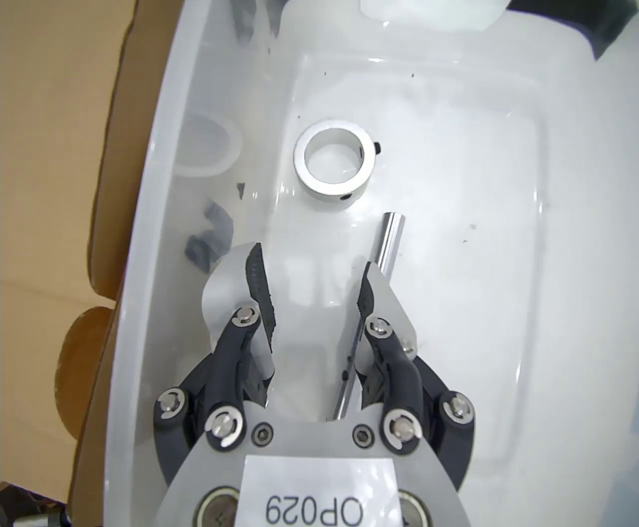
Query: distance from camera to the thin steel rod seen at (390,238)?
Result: The thin steel rod seen at (390,238) has a depth from the camera of 5.9 in.
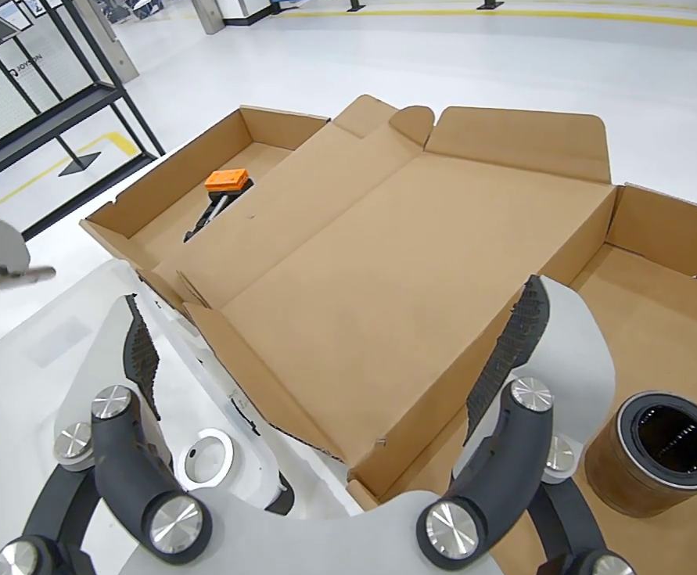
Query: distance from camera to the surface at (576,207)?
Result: The surface at (576,207) has a depth from the camera of 12.3 in.
